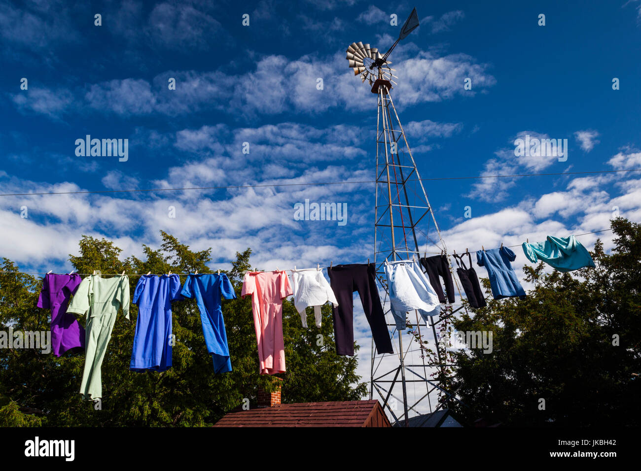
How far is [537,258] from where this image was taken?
9.88 metres

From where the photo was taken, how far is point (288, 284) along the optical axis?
9.44 metres

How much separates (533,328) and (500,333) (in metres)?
2.20

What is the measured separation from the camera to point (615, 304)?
17844 millimetres

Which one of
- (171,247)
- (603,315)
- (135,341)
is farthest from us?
(171,247)

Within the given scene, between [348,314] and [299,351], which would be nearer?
[348,314]

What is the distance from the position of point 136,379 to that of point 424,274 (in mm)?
13572

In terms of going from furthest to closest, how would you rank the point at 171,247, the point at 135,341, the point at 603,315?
the point at 171,247 > the point at 603,315 > the point at 135,341

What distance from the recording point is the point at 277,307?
9352 mm

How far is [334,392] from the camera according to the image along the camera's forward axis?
26.1 m

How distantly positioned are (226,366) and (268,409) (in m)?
9.02

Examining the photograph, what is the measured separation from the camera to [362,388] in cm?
2772

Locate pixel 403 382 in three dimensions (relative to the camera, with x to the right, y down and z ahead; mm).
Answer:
(2498, 4452, 12844)

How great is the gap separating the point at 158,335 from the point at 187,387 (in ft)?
42.1

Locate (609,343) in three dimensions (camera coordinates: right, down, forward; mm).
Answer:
(11442, 4289, 16828)

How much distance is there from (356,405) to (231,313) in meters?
7.95

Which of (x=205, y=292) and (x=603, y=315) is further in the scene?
(x=603, y=315)

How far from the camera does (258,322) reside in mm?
9180

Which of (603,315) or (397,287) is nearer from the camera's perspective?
(397,287)

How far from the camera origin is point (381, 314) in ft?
31.3

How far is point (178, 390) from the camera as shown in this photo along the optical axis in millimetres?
19641

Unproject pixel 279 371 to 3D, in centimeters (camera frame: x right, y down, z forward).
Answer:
(-87, 288, 901)
